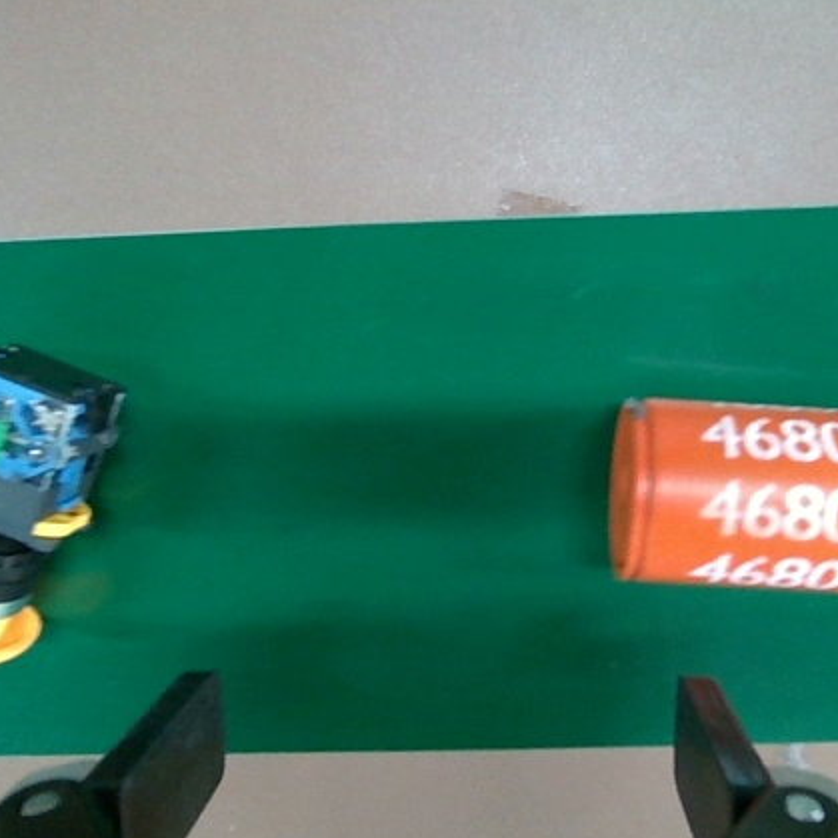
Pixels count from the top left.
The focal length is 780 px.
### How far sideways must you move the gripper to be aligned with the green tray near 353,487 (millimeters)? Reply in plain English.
I'd say 30 mm to the left.

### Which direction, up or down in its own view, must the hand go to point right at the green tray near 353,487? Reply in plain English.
Move the hand up.

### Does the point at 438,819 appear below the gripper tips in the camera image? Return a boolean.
True.

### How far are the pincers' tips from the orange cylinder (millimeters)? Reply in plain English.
78 mm, roughly.

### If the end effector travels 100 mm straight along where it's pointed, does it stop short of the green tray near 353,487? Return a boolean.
false

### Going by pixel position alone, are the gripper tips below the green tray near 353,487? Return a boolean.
True.

